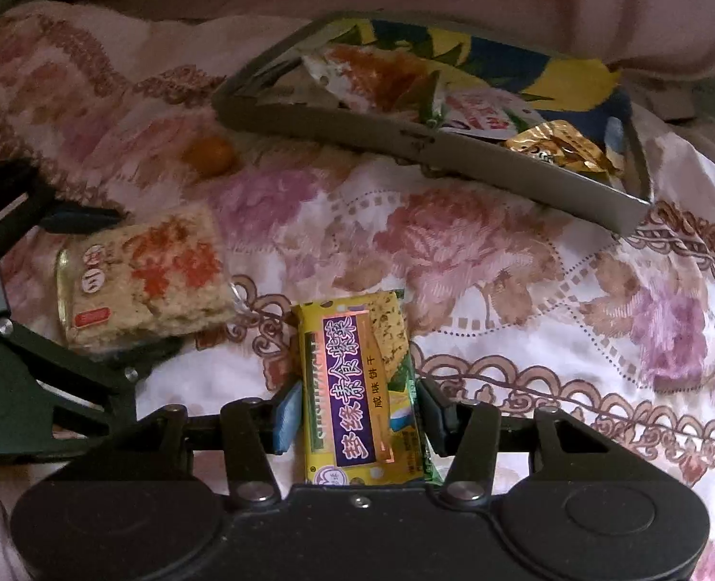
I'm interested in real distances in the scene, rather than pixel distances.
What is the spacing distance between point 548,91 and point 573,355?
30.2cm

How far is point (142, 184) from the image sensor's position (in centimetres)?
24.8

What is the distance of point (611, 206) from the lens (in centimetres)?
18.8

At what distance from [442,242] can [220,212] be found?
0.148 meters

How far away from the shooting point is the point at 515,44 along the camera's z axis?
323 mm

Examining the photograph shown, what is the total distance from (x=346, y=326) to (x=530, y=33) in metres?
0.485

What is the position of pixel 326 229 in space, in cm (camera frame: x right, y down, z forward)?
(-1.9, -3.7, 21.9)

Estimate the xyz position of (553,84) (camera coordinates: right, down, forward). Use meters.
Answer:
(0.215, -0.230, 0.305)

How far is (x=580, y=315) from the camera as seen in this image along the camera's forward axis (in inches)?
6.96

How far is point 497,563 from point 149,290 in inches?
7.18

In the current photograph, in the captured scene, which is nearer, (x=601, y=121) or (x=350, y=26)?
(x=601, y=121)

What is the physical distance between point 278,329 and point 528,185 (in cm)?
18.2

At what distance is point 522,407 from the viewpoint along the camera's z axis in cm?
14.8

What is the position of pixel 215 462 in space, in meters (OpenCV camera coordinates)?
(-0.066, 0.079, 0.143)

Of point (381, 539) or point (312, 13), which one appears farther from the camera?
point (312, 13)

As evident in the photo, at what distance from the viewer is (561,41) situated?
1.108ft

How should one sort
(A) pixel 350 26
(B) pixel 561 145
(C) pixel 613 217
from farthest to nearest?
(A) pixel 350 26
(B) pixel 561 145
(C) pixel 613 217

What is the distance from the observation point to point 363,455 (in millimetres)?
119

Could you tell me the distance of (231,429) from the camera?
77 mm

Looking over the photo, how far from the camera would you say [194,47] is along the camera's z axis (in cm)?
36.9

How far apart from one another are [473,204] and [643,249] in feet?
0.450

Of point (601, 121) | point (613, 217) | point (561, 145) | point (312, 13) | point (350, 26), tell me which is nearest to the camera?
point (613, 217)

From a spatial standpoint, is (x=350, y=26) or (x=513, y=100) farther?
(x=350, y=26)
